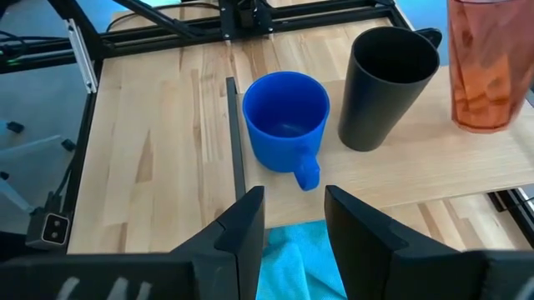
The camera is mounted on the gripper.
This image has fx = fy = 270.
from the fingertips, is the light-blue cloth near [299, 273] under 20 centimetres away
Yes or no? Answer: no
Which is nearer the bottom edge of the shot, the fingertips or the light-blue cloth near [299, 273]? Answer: the light-blue cloth near [299, 273]
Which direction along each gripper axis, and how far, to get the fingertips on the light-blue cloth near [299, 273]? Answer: right: 2.6 centimetres, down: 23.3 centimetres, forward: 19.2 centimetres
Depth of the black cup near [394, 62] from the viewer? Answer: 27.8 centimetres
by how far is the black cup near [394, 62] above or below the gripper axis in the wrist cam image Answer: up: 4.4 centimetres
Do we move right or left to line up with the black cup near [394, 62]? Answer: right
